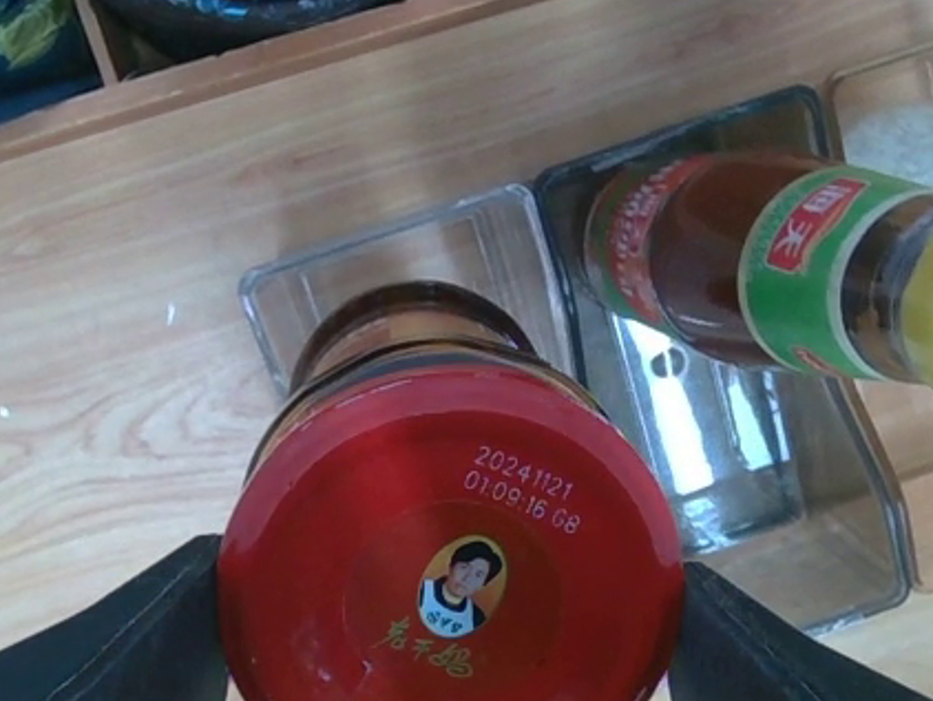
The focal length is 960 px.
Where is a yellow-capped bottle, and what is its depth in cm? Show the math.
Position in the image: (819, 266)
Endpoints: (849, 377), (880, 176)
Span in the image = √((880 − 849)² + (377 − 176)²) = 203 px
True span ≈ 3.6 cm
Depth = focal length × true span ÷ span in the image = 960 × 3.6 ÷ 203 = 17.0 cm
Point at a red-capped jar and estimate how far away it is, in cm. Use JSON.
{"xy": [454, 576], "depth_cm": 13.0}
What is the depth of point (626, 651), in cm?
13.4
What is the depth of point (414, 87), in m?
0.30
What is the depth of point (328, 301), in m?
0.31
